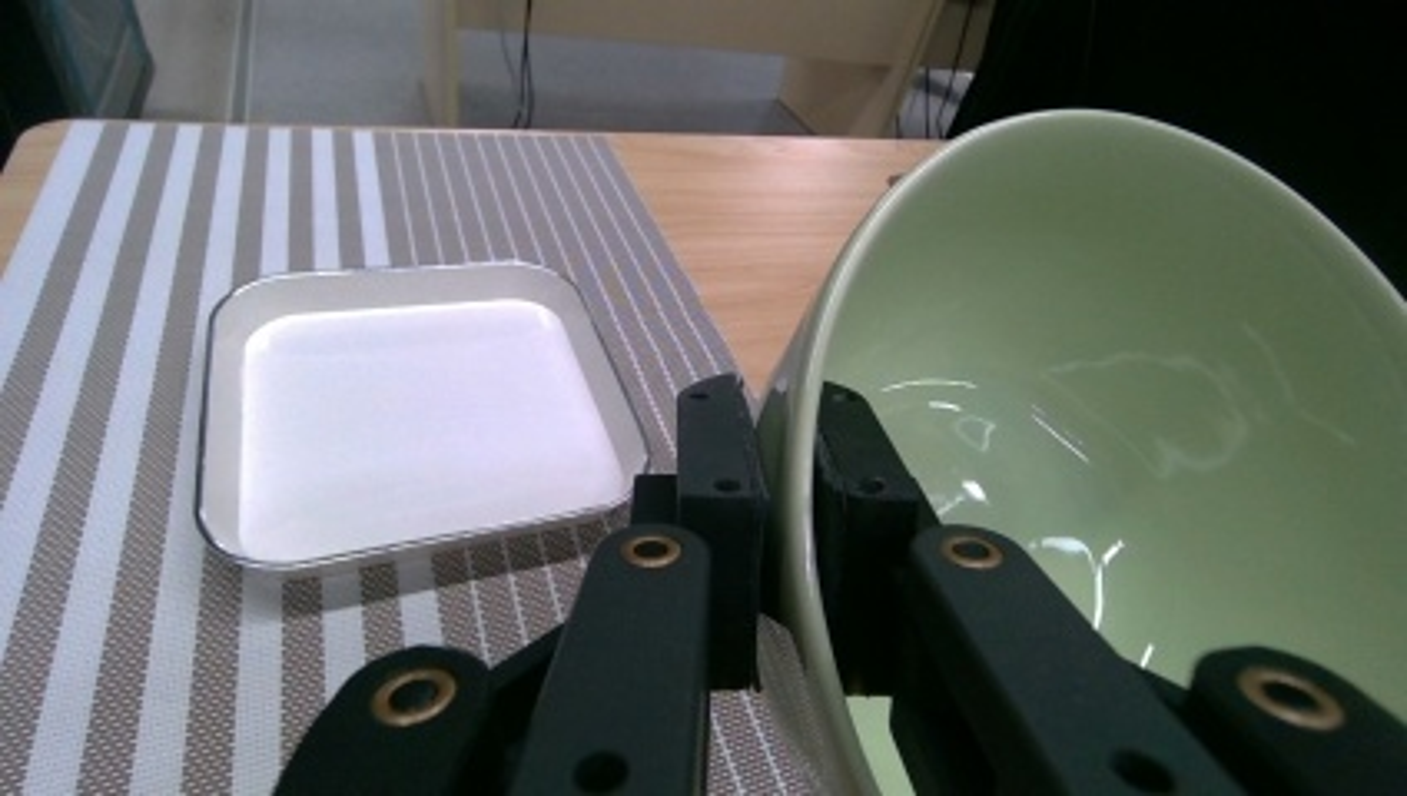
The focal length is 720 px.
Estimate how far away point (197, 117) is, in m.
1.596
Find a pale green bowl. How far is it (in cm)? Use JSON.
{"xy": [1110, 330], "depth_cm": 14.8}
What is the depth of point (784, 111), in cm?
233.7
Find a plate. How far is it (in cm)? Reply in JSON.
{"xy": [423, 426], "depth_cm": 28.7}
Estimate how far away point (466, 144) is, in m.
0.457
